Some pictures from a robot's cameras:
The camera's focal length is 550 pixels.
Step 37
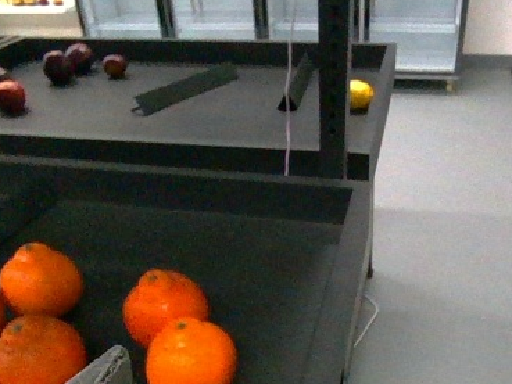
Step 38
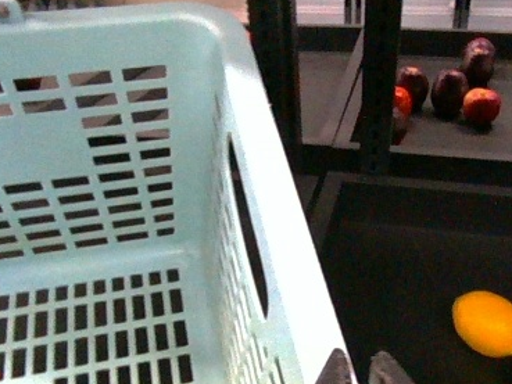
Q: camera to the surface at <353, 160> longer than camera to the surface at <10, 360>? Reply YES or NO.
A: YES.
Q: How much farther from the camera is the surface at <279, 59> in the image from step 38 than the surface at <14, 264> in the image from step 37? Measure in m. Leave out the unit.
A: 0.123
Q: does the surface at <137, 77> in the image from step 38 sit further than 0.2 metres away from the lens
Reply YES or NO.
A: YES.
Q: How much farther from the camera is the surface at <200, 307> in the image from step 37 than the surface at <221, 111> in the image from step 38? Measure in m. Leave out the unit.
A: 0.311
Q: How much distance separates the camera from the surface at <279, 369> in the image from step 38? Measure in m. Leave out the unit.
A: 0.213
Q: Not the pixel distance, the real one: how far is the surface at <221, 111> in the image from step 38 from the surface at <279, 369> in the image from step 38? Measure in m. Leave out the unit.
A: 0.152
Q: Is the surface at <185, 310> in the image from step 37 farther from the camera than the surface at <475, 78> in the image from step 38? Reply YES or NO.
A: NO.
